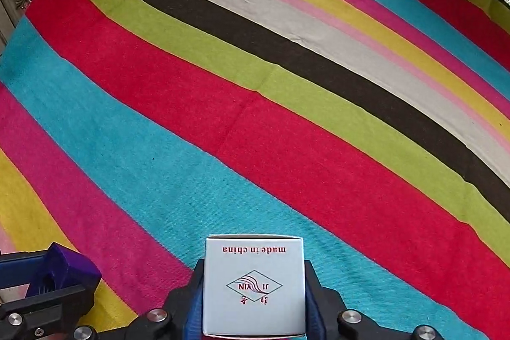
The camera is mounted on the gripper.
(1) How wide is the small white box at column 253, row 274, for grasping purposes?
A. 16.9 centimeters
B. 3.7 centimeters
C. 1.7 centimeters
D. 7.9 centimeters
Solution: B.
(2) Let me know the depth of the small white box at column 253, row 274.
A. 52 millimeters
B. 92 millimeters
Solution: B.
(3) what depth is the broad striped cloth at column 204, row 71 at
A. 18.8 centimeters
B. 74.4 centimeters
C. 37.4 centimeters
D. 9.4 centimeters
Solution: A.
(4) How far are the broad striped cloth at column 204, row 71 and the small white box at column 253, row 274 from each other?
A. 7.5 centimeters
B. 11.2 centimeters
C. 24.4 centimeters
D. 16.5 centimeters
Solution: D.
